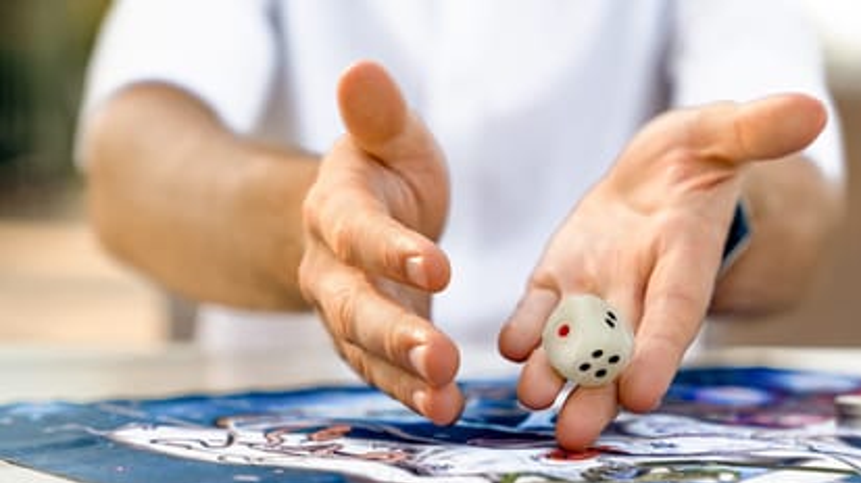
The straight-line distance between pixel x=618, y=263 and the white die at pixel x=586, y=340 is 3 inches.
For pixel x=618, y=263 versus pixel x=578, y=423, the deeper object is pixel x=618, y=263.
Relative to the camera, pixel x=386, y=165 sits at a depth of 20 inches.
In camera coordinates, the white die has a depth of 18 inches.
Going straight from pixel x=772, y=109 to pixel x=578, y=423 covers 3 inches.
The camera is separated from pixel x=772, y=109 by 19 inches.
